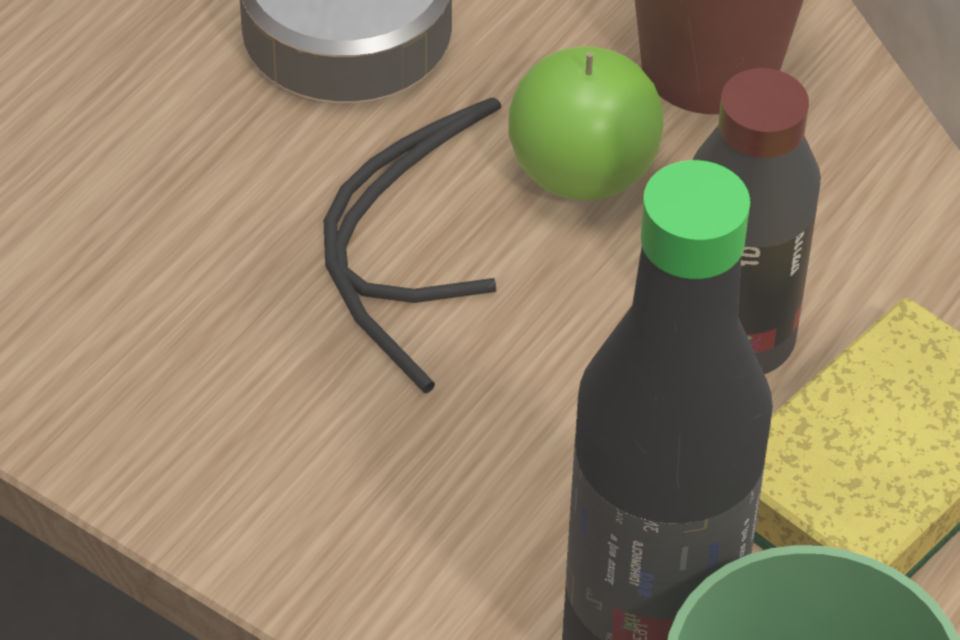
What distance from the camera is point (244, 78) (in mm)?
1181

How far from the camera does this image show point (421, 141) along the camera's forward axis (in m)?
1.157

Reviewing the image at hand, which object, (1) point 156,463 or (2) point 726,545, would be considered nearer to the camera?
(2) point 726,545

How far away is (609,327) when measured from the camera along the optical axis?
1.103 metres

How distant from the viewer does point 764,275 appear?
1.043 meters

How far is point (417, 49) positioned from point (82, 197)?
0.471 feet

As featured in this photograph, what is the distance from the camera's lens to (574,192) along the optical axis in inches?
44.08

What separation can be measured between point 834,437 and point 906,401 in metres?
0.031

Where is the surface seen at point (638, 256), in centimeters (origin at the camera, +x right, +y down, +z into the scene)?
(6.0, -2.4, 112.5)

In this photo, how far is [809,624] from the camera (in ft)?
3.079

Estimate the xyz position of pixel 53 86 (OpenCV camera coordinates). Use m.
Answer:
(-0.170, -0.093, 1.177)

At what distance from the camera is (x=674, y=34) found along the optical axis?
1137 millimetres

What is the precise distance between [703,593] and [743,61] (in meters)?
0.303

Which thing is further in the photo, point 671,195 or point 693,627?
point 693,627

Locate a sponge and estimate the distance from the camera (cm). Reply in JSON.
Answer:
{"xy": [871, 447], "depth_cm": 103.2}

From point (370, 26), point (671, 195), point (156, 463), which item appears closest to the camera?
point (671, 195)

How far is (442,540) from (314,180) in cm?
17.8

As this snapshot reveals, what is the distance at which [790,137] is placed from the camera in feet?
3.288
